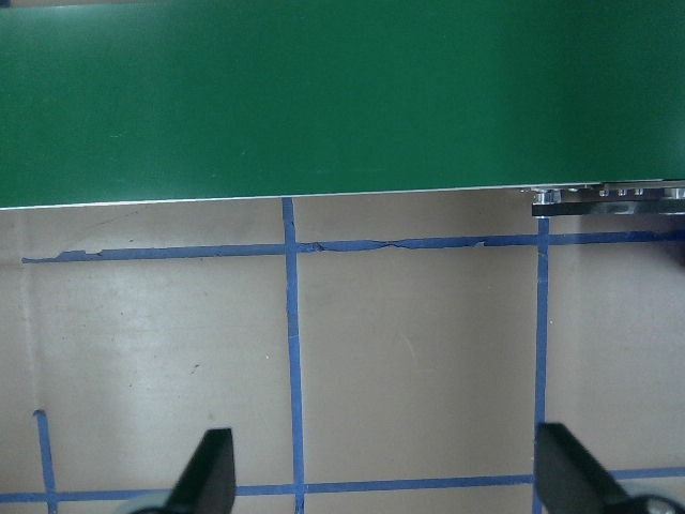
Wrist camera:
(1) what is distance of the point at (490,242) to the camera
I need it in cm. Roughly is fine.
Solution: 47 cm
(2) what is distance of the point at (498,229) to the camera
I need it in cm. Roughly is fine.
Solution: 47 cm
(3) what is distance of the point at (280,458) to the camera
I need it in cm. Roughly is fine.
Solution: 49 cm
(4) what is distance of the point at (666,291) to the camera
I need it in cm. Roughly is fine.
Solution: 48 cm
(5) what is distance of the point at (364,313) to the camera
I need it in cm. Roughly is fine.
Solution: 47 cm
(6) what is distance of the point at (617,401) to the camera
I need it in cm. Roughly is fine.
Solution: 49 cm
